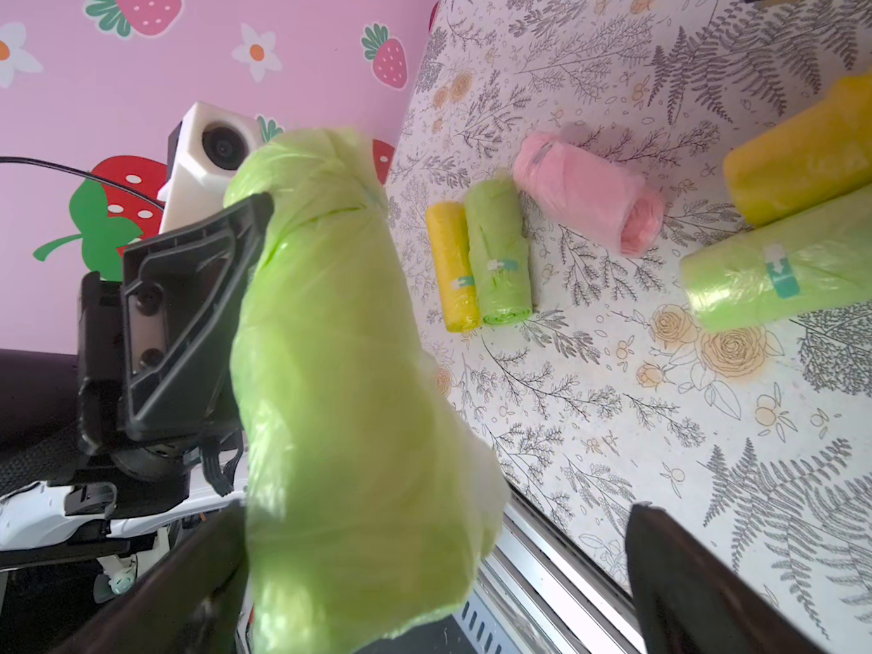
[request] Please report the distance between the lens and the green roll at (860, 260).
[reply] ~21.7 cm
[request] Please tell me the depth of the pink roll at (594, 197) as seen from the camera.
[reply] ~31.8 cm
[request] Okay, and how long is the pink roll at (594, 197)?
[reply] ~13.8 cm
